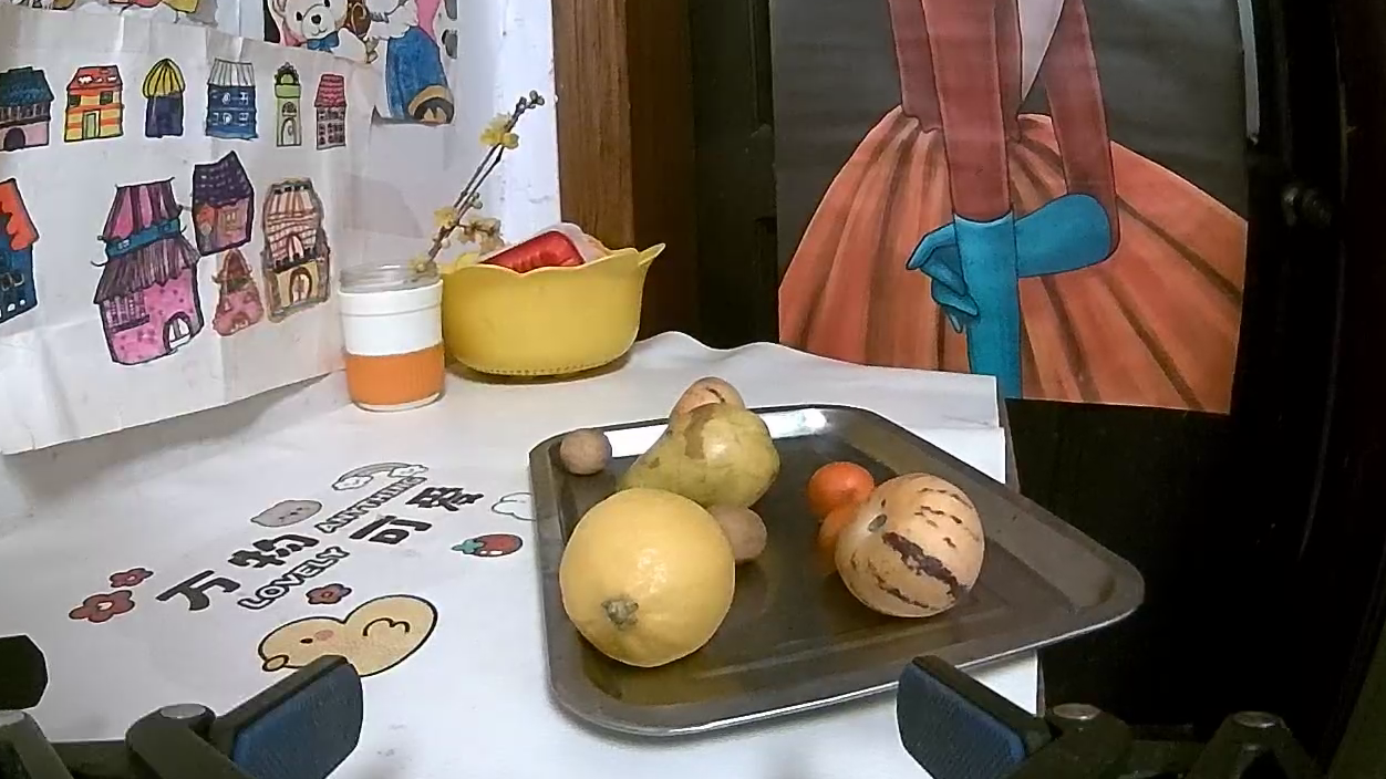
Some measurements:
What's the length of the vector from the yellow lemon @ (648, 572) to the yellow bowl @ (555, 318)?
approx. 43.6 centimetres
Is it the yellow bowl or the yellow lemon @ (648, 572) that's closer to the camera?
the yellow lemon
Determine the physical width of the yellow lemon @ (648, 572).
approx. 5.3 centimetres
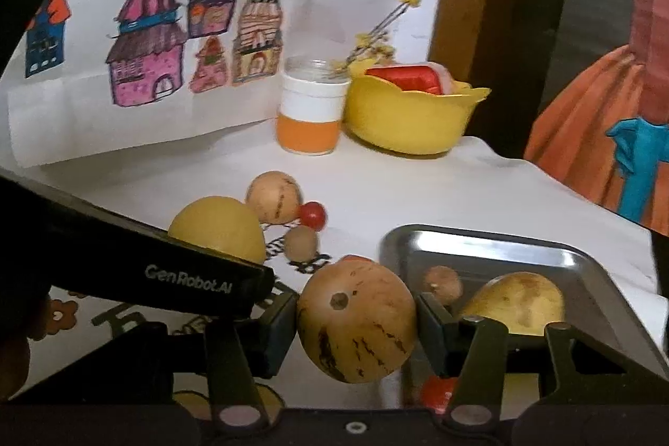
What's the length of the vector from the yellow bowl @ (418, 123) to the striped melon @ (356, 311)?
approx. 37.7 centimetres
Is it the striped melon @ (356, 311) or the yellow bowl that's closer to the camera?
the striped melon
Determine the physical width of the white-and-orange jar.
approx. 7.5 centimetres
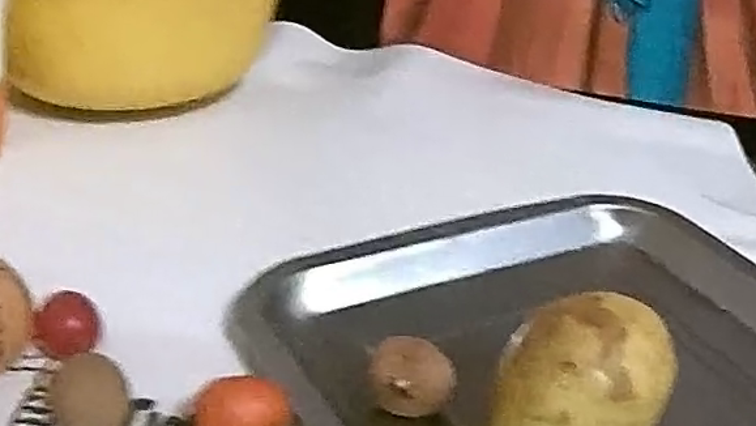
What's the length of the vector from the brown fruit @ (408, 370) to the pear @ (581, 388)?
approx. 6.1 centimetres
Determine the physical width of the brown fruit @ (408, 370).
approx. 2.7 centimetres
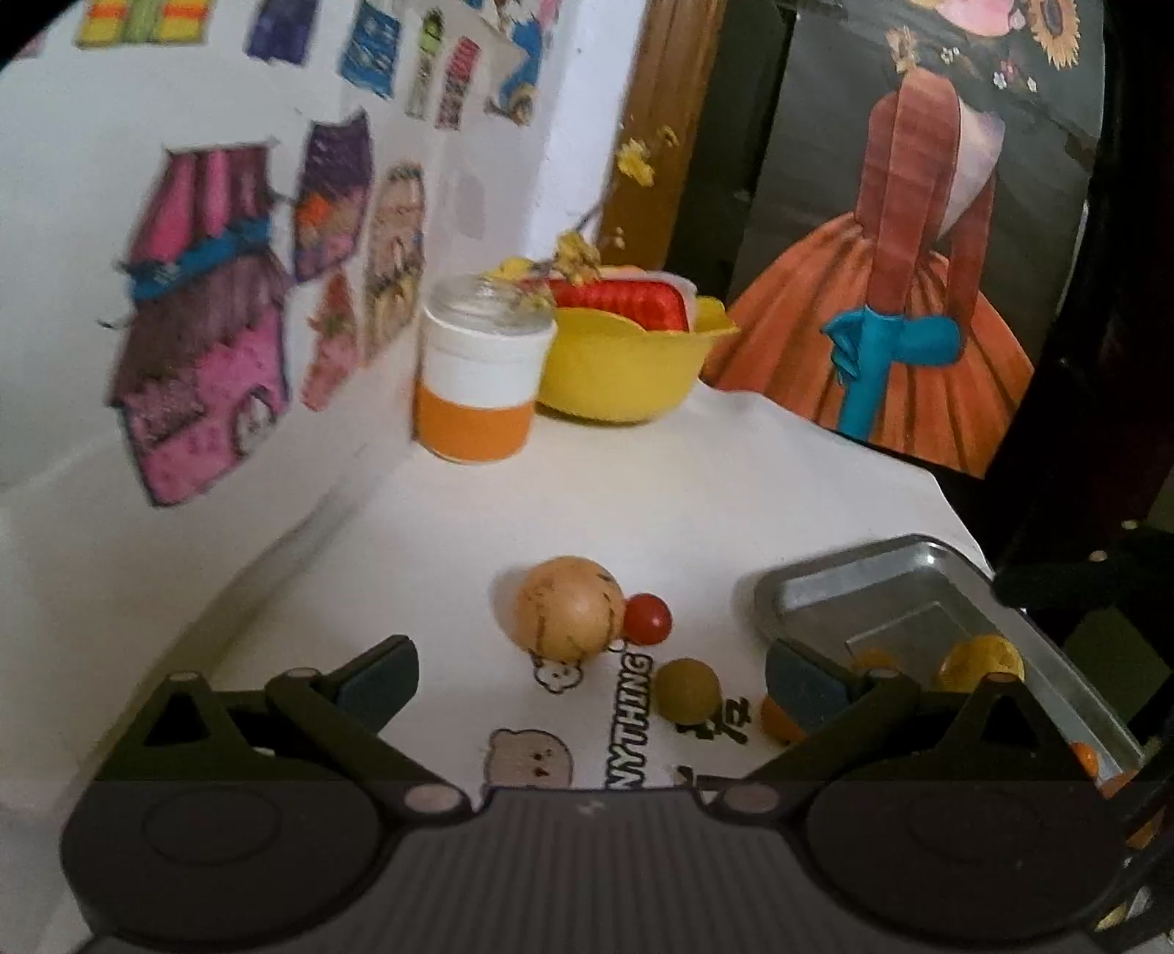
What's the length of the vector from the large tan round fruit @ (569, 610) to the orange-and-white jar @ (486, 336)?
approx. 16.8 centimetres
Determine the physical width of the large tan round fruit @ (569, 610).
approx. 4.5 centimetres
